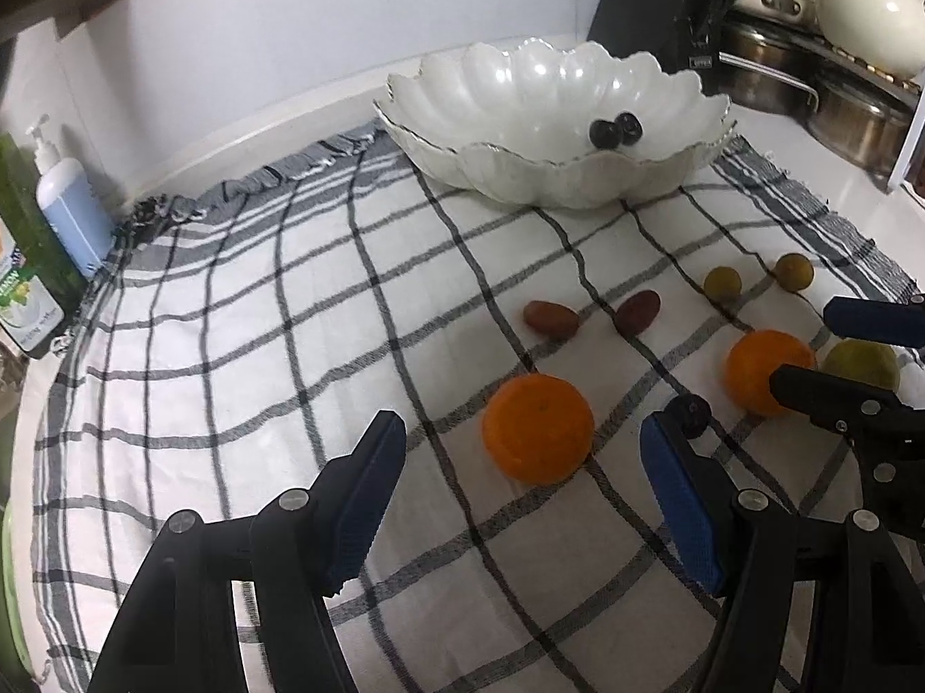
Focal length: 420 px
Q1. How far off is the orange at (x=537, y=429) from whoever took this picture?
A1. 151 mm.

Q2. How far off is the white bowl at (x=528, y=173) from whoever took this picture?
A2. 224 mm.

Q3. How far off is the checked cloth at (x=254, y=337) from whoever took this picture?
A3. 219 mm.

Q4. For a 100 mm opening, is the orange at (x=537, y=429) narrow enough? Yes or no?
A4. Yes.

